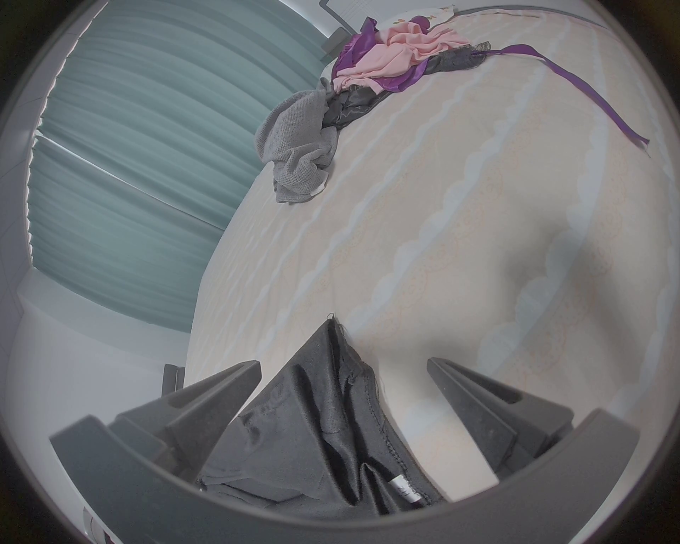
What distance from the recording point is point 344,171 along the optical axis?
0.736 feet

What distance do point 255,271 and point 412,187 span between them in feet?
0.945

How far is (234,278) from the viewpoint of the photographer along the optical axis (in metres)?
0.417

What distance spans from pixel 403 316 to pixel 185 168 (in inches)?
65.00

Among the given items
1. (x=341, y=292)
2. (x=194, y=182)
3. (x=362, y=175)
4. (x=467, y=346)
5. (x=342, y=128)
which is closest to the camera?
(x=467, y=346)

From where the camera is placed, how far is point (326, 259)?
0.600 ft

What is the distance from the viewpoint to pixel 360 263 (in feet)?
0.491

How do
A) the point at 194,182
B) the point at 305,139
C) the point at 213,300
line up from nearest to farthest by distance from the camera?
1. the point at 305,139
2. the point at 213,300
3. the point at 194,182

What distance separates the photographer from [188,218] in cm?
121.5

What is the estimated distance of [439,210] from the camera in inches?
4.52

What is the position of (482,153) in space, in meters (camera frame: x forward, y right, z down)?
(0.100, 0.107, -0.089)

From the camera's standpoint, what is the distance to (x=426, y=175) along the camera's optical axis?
0.432ft

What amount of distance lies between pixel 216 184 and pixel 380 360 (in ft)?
5.271

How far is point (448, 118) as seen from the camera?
13.2 centimetres

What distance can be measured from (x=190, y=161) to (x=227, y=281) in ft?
4.037

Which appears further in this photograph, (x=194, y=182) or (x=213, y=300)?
(x=194, y=182)

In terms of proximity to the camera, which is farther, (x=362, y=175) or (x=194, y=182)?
(x=194, y=182)

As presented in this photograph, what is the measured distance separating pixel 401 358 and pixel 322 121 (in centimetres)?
40.2

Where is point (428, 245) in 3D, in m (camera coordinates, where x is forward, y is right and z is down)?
(0.113, 0.058, -0.018)

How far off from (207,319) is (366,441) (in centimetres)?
65.4

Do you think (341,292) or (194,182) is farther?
(194,182)

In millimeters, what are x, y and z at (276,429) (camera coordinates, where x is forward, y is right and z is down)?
(130, -58, 142)

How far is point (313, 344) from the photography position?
0.446ft
